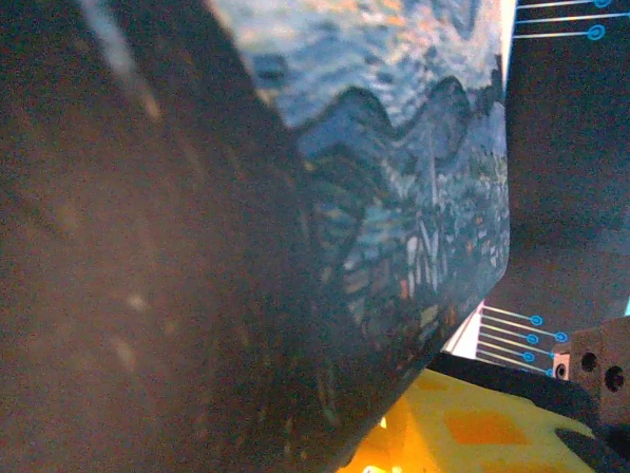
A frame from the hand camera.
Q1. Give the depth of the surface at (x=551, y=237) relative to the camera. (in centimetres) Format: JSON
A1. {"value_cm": 62.3}

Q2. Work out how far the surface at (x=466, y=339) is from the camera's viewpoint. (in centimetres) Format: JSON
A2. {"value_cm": 66.6}

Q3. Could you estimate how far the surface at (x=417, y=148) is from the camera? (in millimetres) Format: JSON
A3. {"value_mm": 72}

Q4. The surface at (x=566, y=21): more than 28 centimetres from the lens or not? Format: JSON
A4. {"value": true}

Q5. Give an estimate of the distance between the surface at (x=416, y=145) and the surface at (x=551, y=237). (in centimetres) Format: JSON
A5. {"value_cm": 64.9}

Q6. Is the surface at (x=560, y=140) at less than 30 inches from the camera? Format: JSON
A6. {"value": true}

